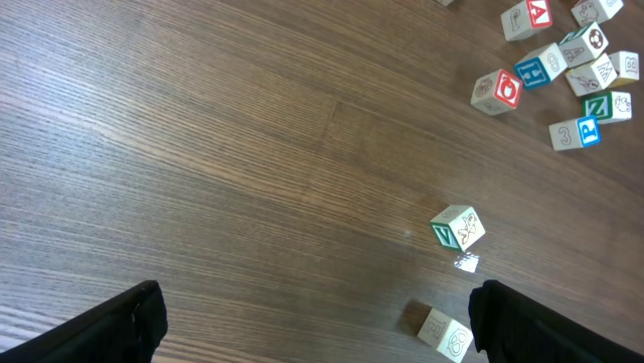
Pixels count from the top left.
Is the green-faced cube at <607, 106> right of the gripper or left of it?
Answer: right
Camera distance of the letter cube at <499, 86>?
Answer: 30.4 cm
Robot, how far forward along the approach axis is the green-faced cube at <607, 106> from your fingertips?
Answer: 28.7 cm
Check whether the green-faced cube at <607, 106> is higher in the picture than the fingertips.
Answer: yes
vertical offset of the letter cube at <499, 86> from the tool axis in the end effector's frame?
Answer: up 1.9 cm
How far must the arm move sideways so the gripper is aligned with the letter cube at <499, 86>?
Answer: right 16.7 cm
